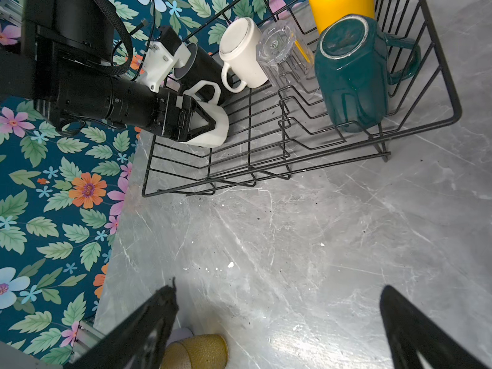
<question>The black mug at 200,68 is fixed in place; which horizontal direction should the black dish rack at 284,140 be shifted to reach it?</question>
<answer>left</answer>
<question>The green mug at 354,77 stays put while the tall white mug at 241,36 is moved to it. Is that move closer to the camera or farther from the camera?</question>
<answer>closer</answer>
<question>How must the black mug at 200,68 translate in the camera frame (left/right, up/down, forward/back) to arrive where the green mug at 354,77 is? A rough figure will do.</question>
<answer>22 centimeters right, 11 centimeters down, 20 centimeters back</answer>
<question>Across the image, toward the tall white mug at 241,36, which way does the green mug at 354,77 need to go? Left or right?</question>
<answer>left</answer>
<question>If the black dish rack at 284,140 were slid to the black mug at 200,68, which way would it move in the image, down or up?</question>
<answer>up</answer>
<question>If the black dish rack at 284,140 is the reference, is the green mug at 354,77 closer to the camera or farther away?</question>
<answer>closer</answer>
